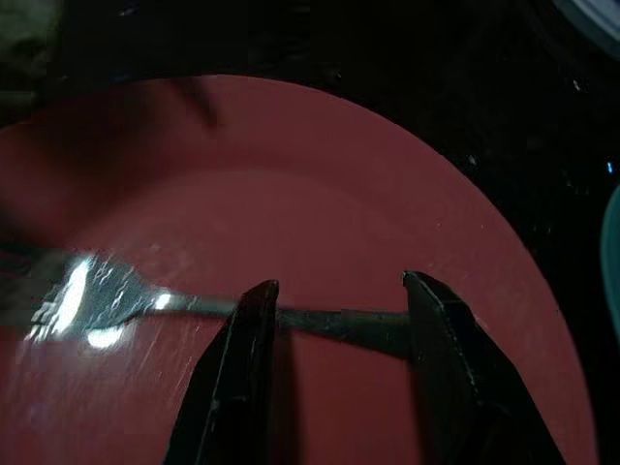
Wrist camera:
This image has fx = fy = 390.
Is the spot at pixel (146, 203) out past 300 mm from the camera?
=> no
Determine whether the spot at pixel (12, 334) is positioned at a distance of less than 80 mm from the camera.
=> no
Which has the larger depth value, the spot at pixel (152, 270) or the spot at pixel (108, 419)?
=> The spot at pixel (152, 270) sits farther back.
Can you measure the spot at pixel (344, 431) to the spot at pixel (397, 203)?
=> It's about 84 mm.
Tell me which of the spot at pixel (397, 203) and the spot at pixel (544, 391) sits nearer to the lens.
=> It looks like the spot at pixel (544, 391) is nearer.
